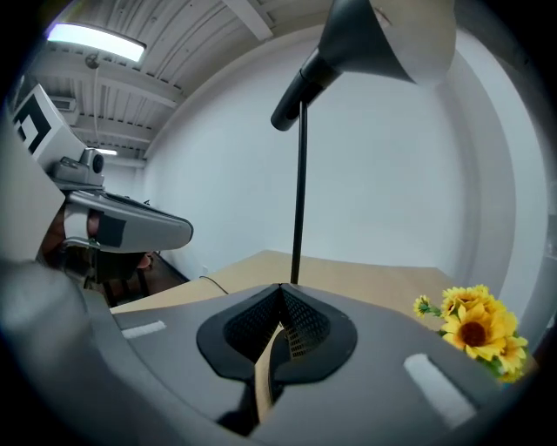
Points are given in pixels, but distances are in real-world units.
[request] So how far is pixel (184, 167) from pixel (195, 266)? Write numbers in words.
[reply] One hundred seventeen centimetres
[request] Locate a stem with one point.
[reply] (301, 195)
